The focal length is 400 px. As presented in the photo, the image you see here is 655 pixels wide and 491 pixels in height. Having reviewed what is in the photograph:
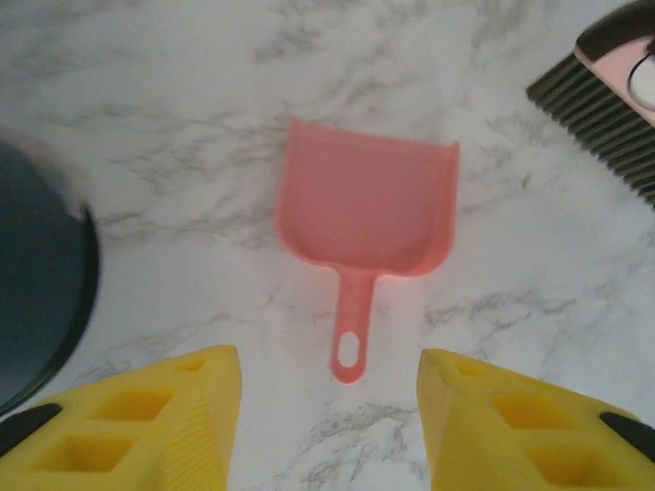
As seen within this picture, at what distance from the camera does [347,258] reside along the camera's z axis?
1.063 ft

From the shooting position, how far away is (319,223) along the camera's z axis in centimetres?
32.9

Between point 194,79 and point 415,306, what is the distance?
27.4cm

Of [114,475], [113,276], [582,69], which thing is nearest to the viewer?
[114,475]

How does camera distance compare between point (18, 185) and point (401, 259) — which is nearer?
point (18, 185)

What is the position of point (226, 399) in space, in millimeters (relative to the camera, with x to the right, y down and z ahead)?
(-21, 33, 85)

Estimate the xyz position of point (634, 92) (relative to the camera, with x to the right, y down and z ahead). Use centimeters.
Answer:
(18.8, -9.3, 24.3)

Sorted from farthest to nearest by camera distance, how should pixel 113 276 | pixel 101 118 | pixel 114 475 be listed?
pixel 101 118, pixel 113 276, pixel 114 475

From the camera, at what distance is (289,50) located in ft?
1.184

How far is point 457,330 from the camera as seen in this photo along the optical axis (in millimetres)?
319

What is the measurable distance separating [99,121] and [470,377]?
1.228ft

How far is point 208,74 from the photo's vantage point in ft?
1.164

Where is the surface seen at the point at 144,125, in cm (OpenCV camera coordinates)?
(-15.7, -10.3, 34.5)

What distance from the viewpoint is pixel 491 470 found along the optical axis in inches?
2.24

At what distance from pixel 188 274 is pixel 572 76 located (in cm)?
31.3

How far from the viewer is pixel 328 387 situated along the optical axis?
0.309 meters

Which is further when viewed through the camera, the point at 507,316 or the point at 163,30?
the point at 163,30

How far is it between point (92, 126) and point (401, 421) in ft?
1.164

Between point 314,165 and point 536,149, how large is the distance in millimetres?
195

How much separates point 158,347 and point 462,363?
0.939ft

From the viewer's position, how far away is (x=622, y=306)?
1.065ft

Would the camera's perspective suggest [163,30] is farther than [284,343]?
Yes

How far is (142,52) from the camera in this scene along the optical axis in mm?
357
